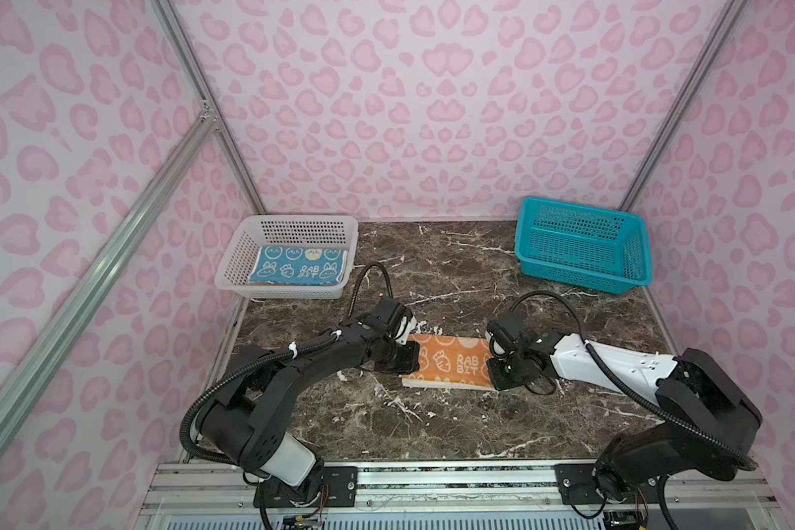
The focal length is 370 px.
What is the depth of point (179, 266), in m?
0.866
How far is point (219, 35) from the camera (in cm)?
83.7
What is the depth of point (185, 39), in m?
0.820
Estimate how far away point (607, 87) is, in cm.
93.7
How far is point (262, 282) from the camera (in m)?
1.031
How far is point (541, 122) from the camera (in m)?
1.014
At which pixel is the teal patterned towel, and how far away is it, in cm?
(272, 264), 107.1 cm
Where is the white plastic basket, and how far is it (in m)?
(301, 255), 1.087 m
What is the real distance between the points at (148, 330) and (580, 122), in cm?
114.3
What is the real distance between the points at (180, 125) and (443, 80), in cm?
62.8
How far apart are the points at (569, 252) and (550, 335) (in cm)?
56.5
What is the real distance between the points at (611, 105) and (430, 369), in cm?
82.1
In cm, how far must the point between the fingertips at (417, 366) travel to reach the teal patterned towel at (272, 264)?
51.9
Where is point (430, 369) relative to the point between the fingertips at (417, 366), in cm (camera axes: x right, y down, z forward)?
3.2, 0.6, 0.2
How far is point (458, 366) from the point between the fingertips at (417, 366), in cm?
10.0
